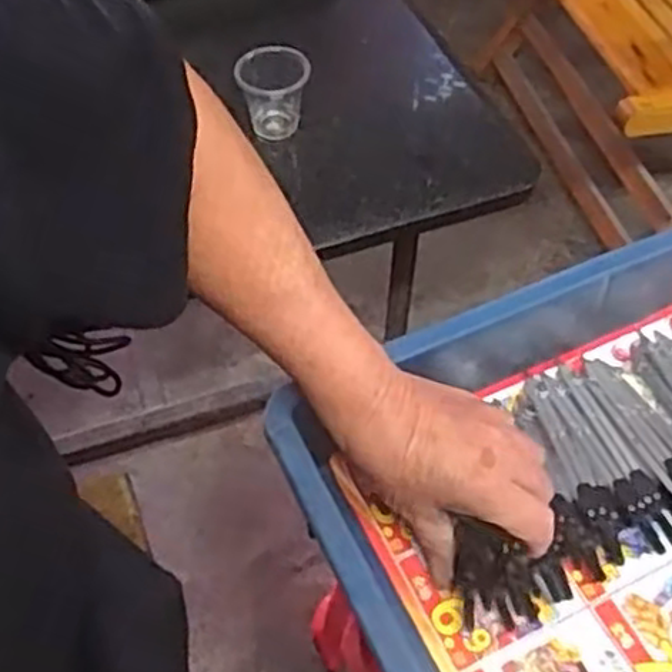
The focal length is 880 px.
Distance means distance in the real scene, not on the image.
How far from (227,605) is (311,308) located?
638mm

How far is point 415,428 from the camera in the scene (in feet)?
1.428

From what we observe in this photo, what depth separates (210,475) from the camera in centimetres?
103.0

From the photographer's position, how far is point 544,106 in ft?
4.510

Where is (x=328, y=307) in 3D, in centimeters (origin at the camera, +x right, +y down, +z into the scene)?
(-0.4, -1.5, 41.2)

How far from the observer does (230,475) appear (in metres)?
1.029

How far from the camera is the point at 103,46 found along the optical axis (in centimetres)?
27.1

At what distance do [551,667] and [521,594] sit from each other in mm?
34

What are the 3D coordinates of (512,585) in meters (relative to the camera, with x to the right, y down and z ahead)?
(0.087, 0.122, 0.474)

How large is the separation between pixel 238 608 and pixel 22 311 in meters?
0.780

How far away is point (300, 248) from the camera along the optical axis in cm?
40.0

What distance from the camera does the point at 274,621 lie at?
0.951m

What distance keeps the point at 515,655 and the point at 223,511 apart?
590 millimetres

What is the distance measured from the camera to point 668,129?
0.931 m

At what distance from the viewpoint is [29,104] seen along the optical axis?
21.4 centimetres

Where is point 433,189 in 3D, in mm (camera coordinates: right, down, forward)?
(64, -102, 594)
